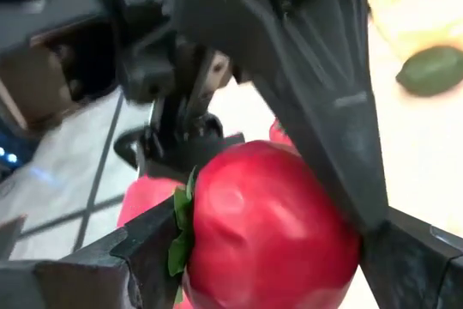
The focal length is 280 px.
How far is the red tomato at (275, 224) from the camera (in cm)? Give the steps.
Physical size ≈ 4.6 cm
Opposite edges: (194, 224), (348, 224)
Size in pixels = 348 − 194 = 154 px
Depth = focal length × physical size / size in pixels = 280 × 4.6 / 154 = 8.4 cm
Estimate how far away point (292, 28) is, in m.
0.08
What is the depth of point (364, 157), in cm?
7.7
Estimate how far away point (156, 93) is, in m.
0.12
